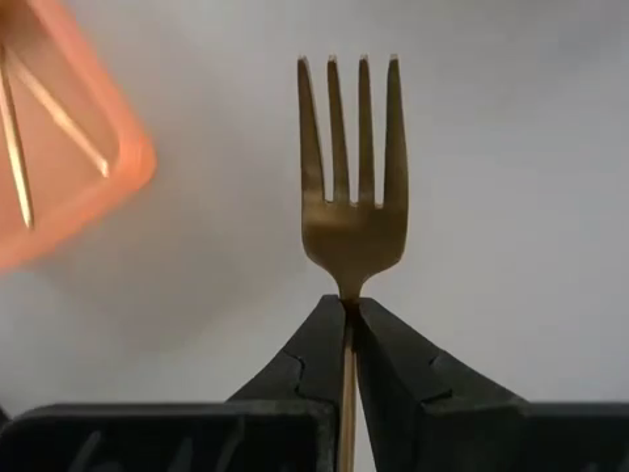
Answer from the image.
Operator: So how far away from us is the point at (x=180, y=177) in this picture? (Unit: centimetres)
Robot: 24.5 cm
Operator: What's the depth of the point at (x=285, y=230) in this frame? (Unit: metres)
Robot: 0.248 m
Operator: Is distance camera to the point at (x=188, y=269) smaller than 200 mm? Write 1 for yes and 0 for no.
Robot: 0
